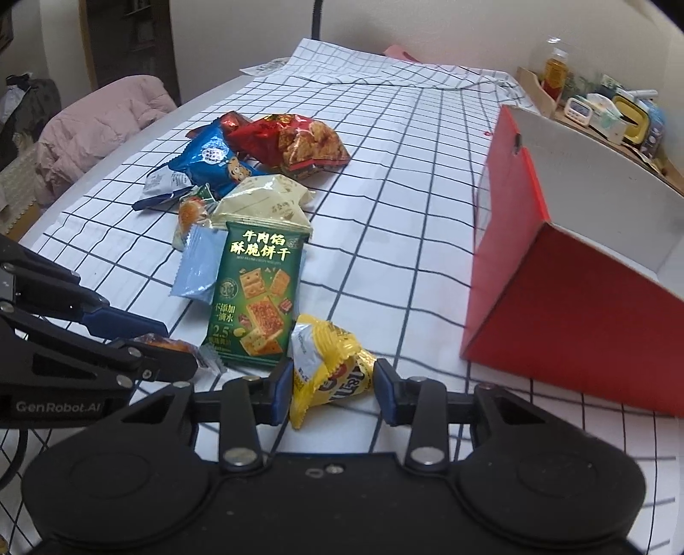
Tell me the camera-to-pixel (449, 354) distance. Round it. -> 0.19 m
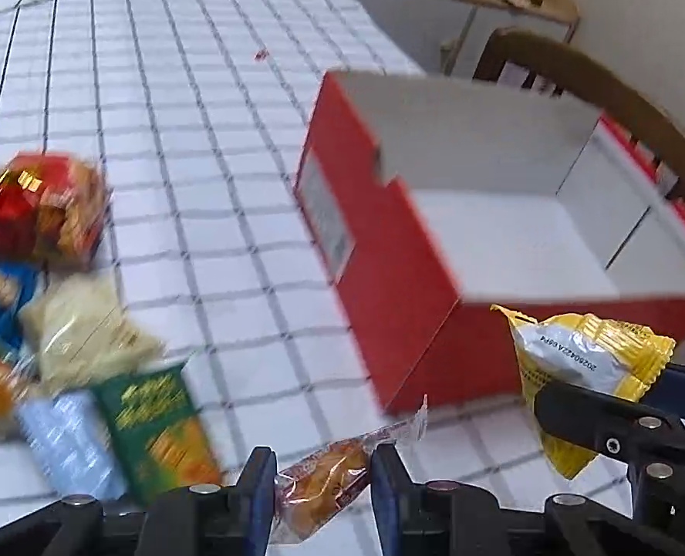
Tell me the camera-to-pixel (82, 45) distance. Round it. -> 0.55 m
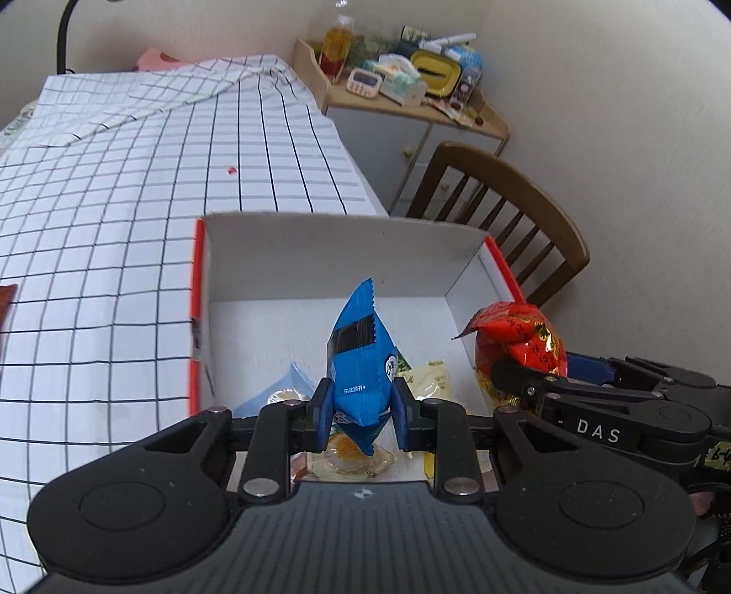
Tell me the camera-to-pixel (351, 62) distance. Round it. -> 0.72 m
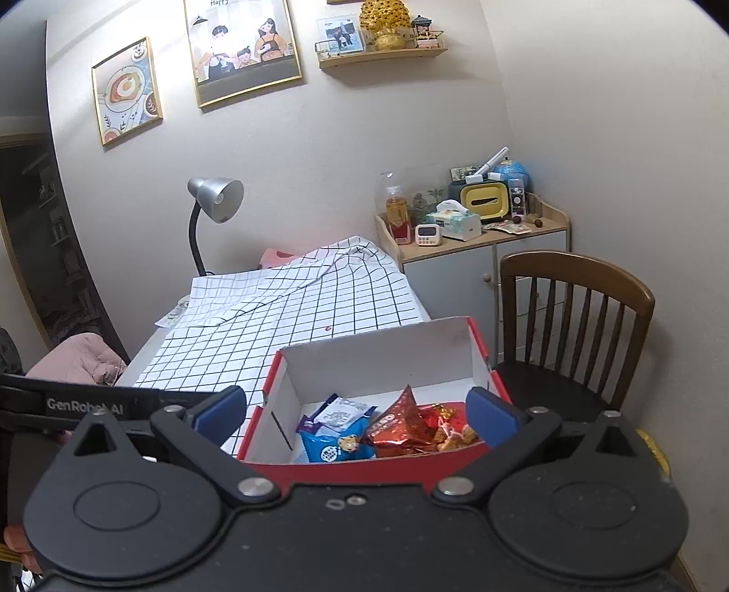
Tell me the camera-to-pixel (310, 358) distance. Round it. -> 0.49 m
